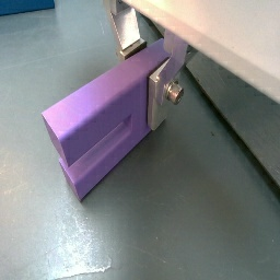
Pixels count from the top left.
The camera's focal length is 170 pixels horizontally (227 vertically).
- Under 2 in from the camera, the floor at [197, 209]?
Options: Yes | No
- No
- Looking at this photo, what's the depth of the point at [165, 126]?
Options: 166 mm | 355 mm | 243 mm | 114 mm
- 166 mm
